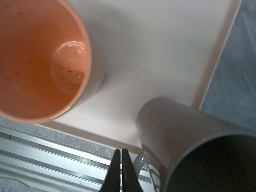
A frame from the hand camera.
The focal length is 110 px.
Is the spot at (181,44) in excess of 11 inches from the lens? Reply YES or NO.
NO
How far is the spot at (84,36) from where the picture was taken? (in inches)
2.7
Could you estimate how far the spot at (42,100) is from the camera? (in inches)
4.3
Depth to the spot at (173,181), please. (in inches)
4.6
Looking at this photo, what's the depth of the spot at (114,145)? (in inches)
6.8
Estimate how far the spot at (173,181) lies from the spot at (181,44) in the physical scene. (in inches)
6.5
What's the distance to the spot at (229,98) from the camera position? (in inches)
7.3
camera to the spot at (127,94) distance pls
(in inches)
6.7
